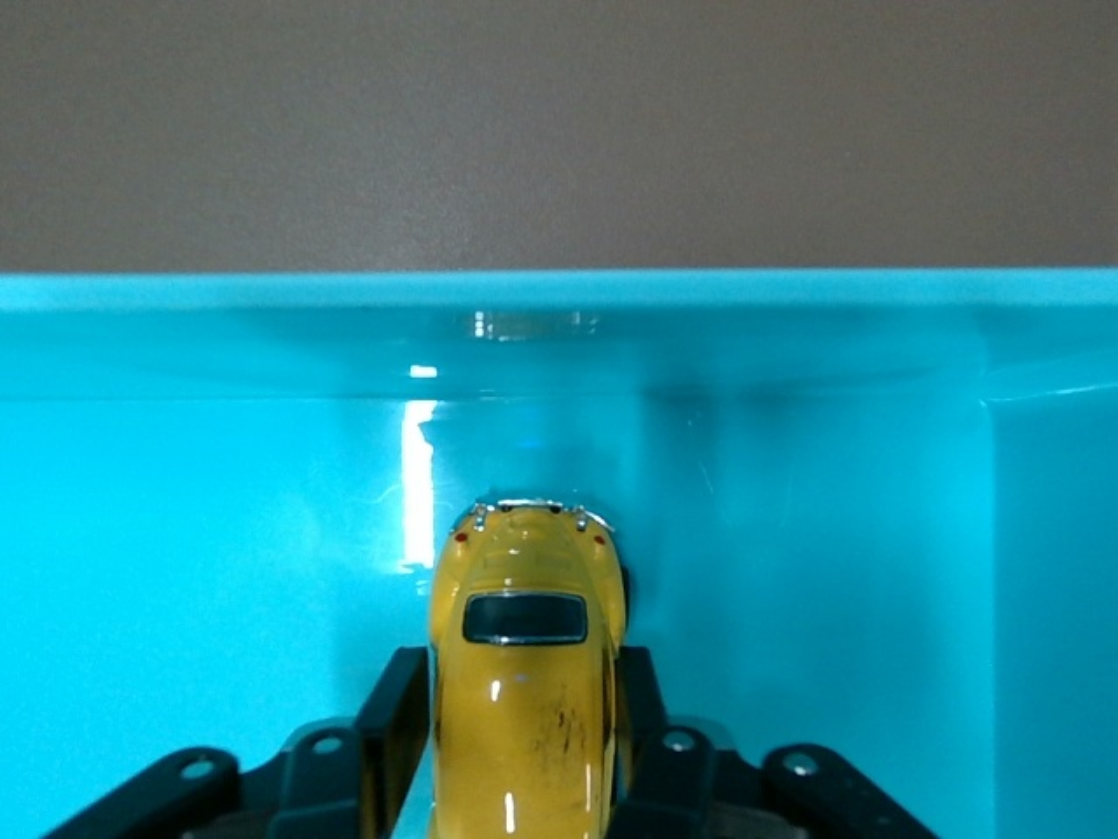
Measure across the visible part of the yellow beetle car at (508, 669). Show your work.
True span ~ 3.8 cm
Opposite edges: (435, 669), (613, 670)
Span in pixels = sqrt((613 - 435)**2 + (670 - 669)**2) = 178 px
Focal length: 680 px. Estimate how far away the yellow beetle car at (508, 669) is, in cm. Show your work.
Depth = focal length * true span / span in pixels = 680 * 3.8 / 178 = 14.5 cm
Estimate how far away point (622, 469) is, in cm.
17.1
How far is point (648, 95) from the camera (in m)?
0.17
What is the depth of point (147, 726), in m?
0.17
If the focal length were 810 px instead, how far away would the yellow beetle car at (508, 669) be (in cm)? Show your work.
Depth = focal length * true span / span in pixels = 810 * 3.8 / 178 = 17.3 cm
